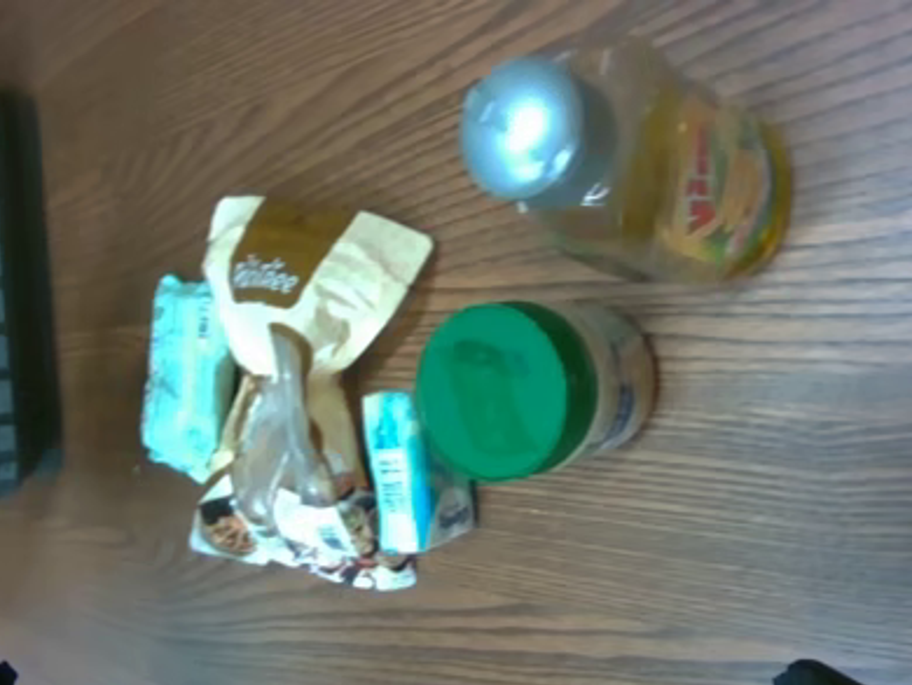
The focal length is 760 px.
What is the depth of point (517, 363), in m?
0.267
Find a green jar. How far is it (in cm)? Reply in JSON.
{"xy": [539, 370], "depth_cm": 26.2}
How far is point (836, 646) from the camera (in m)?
0.287
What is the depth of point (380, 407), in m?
0.351
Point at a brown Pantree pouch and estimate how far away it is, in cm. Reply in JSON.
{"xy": [309, 270], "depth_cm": 37.5}
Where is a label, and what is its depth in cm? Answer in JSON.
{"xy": [714, 225], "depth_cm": 22.9}
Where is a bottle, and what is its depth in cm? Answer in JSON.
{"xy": [632, 162], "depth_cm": 18.5}
